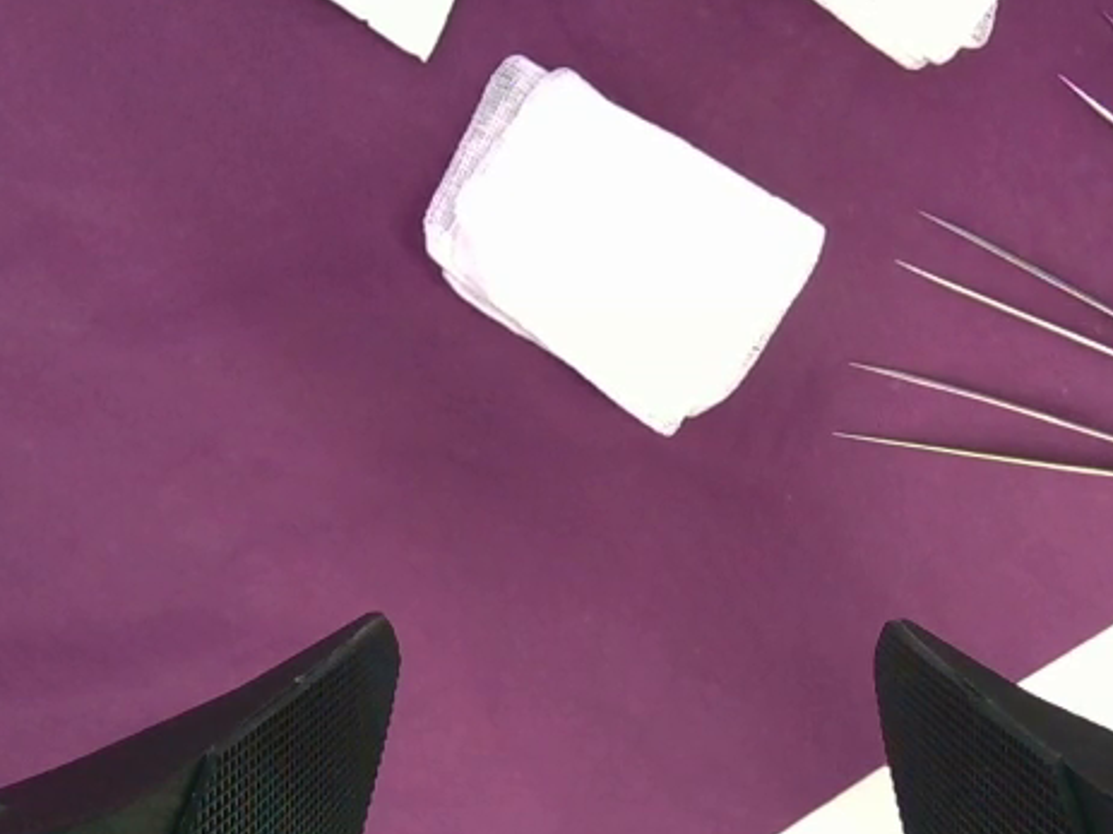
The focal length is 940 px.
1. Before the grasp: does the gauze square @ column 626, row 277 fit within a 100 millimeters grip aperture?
Yes
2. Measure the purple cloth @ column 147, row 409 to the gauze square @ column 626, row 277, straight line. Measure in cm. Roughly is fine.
12 centimeters
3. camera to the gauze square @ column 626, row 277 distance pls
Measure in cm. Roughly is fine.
21 centimeters
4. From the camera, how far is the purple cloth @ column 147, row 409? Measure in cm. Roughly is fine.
22 centimeters
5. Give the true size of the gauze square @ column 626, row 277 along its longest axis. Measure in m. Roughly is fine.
0.08 meters
